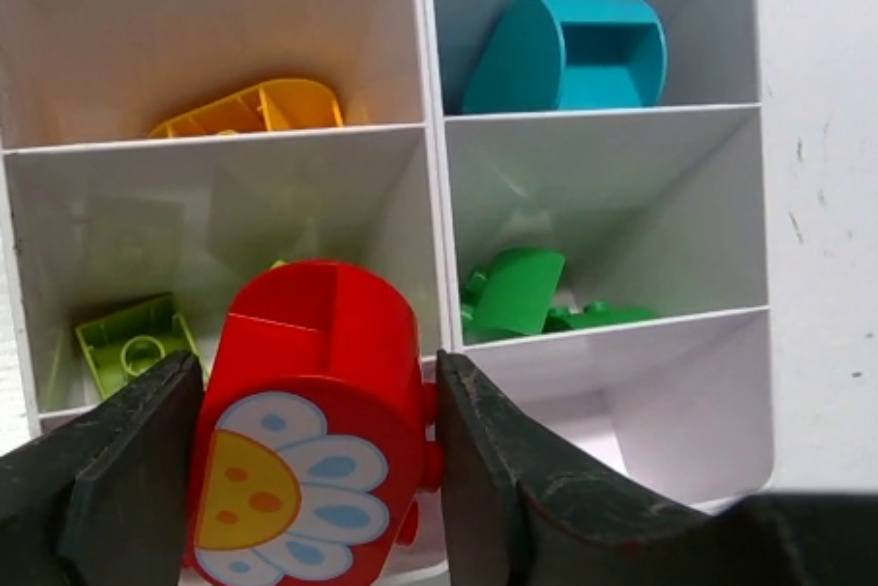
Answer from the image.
**Question:** depth check: moving the white six-compartment container tray @ column 130, row 8 to the red lego @ column 314, row 457, does it go closer to the camera or farther from it?
**Answer:** closer

**Question:** The white six-compartment container tray @ column 130, row 8 is fixed in place; which horizontal direction should the red lego @ column 314, row 457 be shifted to reach it?
**Answer:** left

**Question:** To bring the white six-compartment container tray @ column 130, row 8 over to the red lego @ column 314, row 457, does the robot need to move it down or up in the image?
**Answer:** down

